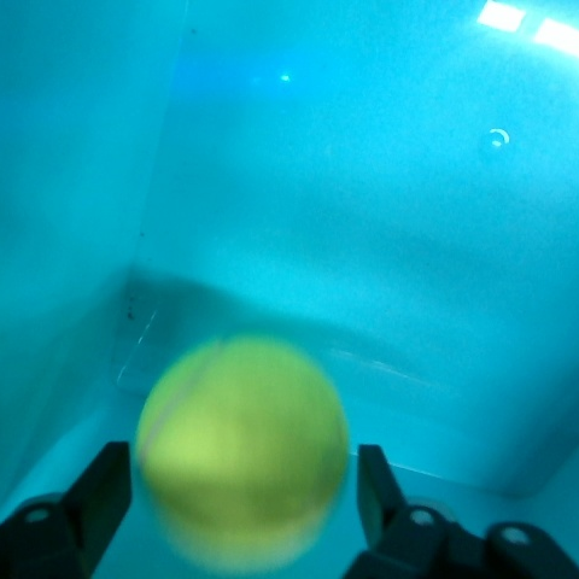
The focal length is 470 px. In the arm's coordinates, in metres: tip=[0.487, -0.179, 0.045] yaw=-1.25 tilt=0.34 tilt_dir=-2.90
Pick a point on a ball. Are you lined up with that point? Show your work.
Ball: at (241, 448)
Going straight down, the gripper lands at: (247, 461)
Gap right in the picture: about 0.001 m
Gap up in the picture: about 0.029 m
Picture right, in the arm's axes = (cos(yaw), sin(yaw)) = (cos(-1.25), sin(-1.25)) = (0.315, -0.949)
Picture up, in the arm's axes = (-sin(yaw), cos(yaw)) = (0.949, 0.315)
Move = gap right * picture right + gap up * picture up = 0.001 * (0.315, -0.949) + 0.029 * (0.949, 0.315) = (0.028, 0.008) m
Target = tip + move = (0.487, -0.179) + (0.028, 0.008) = (0.515, -0.171) m
Distance to move = sqrt(0.028^2 + 0.008^2) = 0.029 m
Lined up (within 0.02 m)? 0.029 >= 0.02, so no
